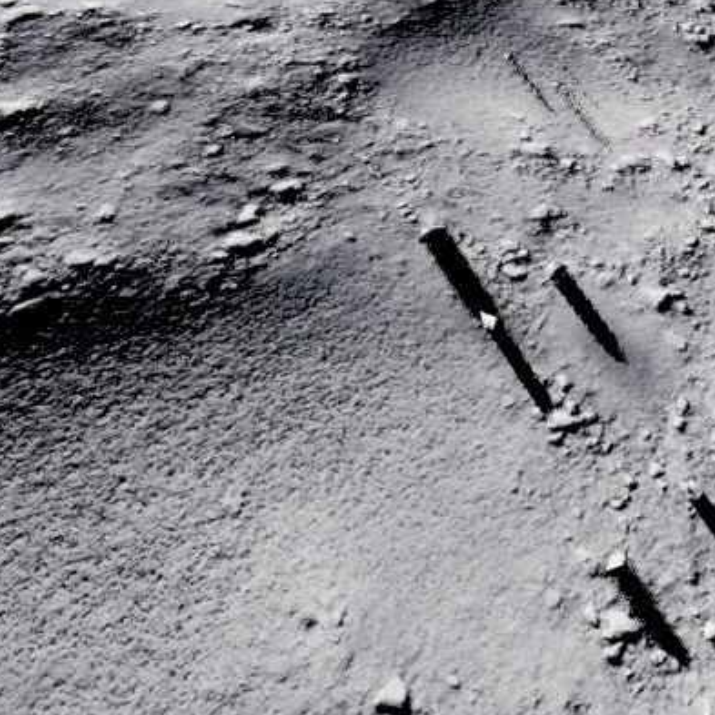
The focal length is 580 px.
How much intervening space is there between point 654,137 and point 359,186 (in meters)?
0.95

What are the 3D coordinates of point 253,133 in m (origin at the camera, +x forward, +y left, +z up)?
(1.62, 0.28, 0.63)

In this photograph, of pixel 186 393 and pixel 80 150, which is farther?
pixel 80 150

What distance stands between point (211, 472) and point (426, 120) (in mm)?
1165

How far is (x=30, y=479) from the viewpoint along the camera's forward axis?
3.68ft

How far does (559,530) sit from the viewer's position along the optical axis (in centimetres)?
106

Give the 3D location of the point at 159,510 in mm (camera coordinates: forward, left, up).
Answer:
(1089, 334, -256)

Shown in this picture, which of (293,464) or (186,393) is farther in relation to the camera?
(186,393)

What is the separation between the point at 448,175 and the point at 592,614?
1.10 meters

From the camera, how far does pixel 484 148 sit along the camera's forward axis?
5.29ft

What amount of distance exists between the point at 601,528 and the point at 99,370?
101 cm

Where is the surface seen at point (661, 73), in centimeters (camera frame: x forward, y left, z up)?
(184, -107, 100)

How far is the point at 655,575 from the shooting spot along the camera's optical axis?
101cm

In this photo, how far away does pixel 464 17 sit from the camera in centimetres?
200

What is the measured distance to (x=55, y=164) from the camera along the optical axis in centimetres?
154

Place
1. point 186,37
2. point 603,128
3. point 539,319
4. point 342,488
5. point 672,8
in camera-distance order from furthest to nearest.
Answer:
point 672,8
point 186,37
point 603,128
point 539,319
point 342,488

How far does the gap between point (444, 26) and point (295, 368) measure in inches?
58.1

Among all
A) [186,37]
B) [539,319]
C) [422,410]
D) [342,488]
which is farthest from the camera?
[186,37]

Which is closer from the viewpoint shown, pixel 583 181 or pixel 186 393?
pixel 186 393

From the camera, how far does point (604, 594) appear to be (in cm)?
100

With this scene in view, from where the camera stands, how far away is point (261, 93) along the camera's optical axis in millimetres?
1724

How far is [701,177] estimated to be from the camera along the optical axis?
1.56m

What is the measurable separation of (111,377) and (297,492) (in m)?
0.44
